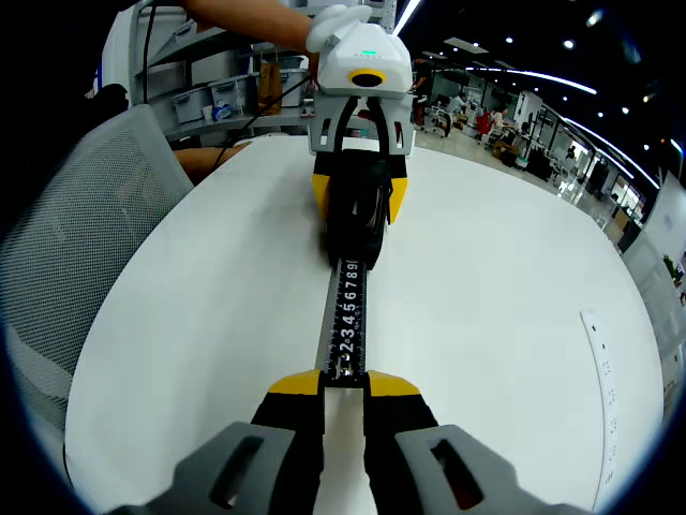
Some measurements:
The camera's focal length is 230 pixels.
Q1. Estimate how far from the lens the spot at pixel [225, 173] is. In mm, please. Number only.
A1. 325

Q2. Find the distance between the spot at pixel [337, 313] and the camera. In mm, please. Number only.
A2. 149

Q3. What is the depth value of the spot at pixel [218, 339]? In mm, please. Number only.
A3. 140

